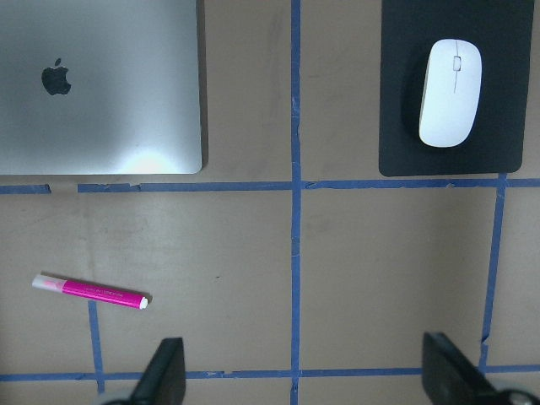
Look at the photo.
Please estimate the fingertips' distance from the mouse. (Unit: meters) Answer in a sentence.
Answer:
The gap from the gripper tips to the mouse is around 0.352 m.
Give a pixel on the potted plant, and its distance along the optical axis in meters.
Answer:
I can't tell, because I don't see any potted plant.
